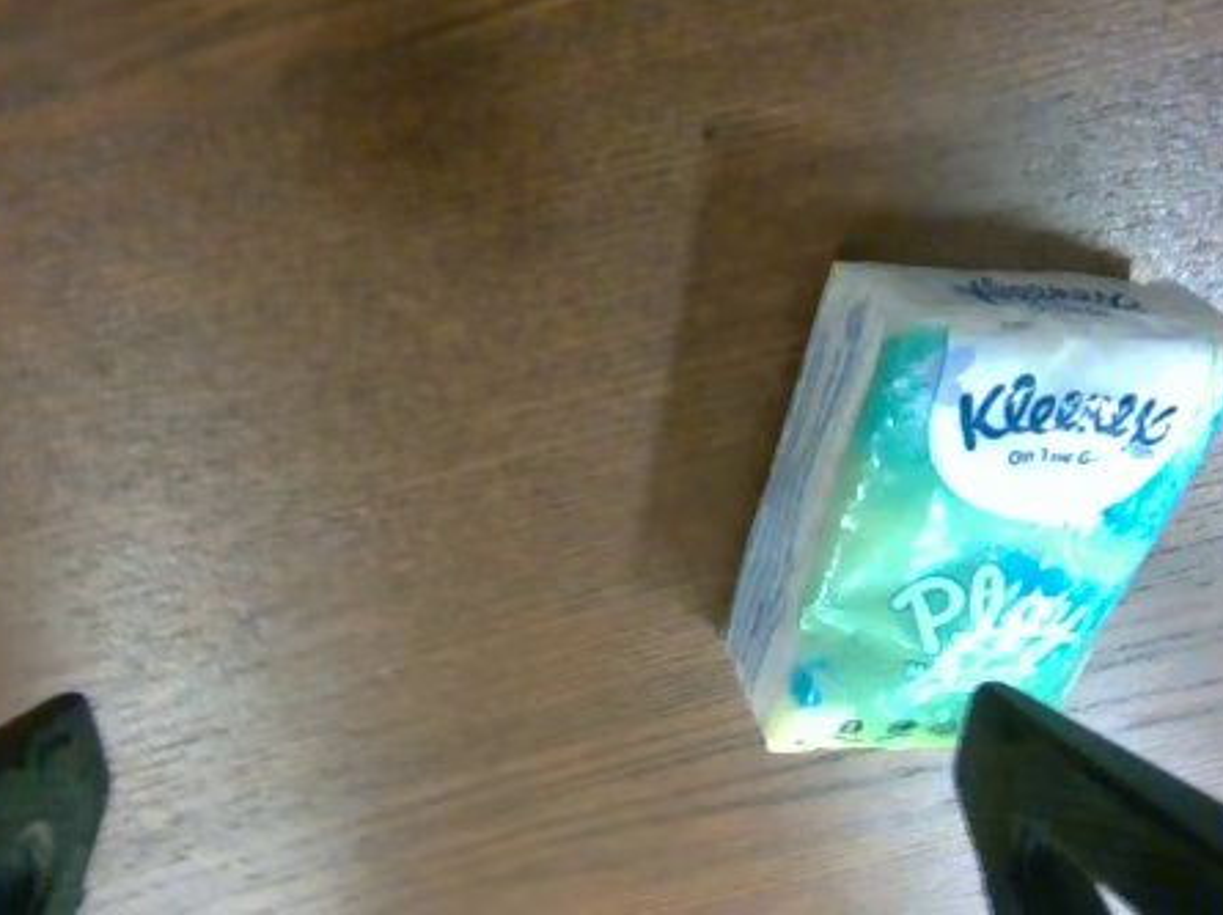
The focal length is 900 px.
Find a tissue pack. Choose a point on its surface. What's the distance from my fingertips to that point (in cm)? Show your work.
Where the fingertips would meet: at (528, 738), depth: about 9.5 cm
Tissue pack: at (1015, 397), depth: about 11.0 cm
Ahead = object depth - fingertip depth = 11.0 - 9.5 = 1.5 cm
Right of the fingertips: about 6.0 cm
Down from the fingertips: about -3.7 cm
Straight-line distance = sqrt(ahead^2 + right^2 + down^2) = sqrt(1.5^2 + 6.0^2 + (-3.7)^2) = 7.2 cm
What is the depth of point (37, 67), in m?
0.11
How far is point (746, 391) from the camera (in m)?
0.14
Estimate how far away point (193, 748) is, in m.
0.17
